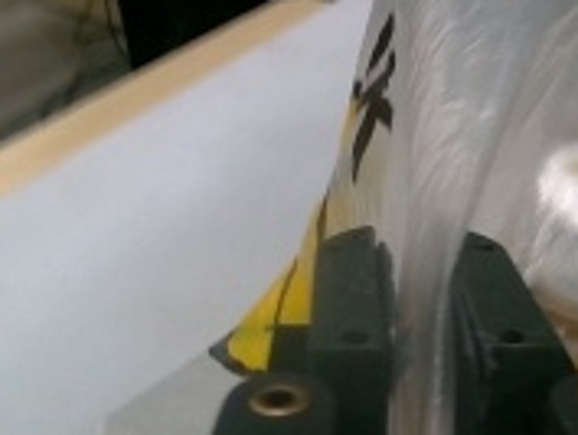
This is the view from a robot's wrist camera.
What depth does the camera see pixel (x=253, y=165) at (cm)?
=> Roughly 41.8 cm from the viewpoint.
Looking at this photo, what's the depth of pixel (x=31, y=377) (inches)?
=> Pixel (x=31, y=377) sits about 11.8 in away.
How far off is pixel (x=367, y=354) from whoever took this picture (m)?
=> Its depth is about 0.074 m.
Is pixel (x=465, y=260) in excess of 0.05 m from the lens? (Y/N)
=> Y
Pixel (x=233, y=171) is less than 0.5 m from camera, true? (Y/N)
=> Y
